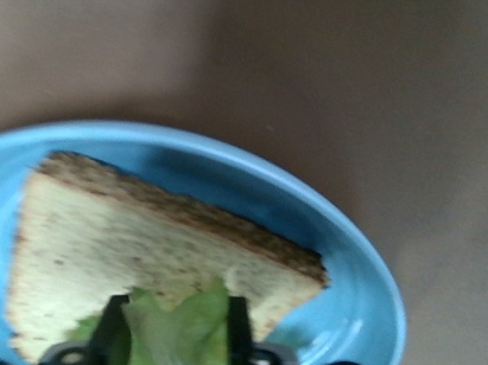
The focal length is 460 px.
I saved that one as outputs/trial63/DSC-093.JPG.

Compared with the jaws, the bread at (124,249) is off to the left.
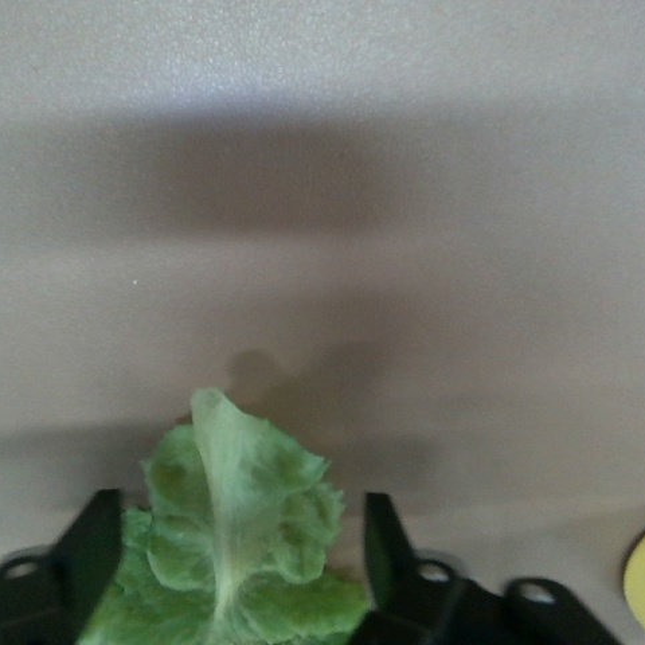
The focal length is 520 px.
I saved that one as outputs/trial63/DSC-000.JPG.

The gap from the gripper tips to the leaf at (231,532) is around 0.016 m.
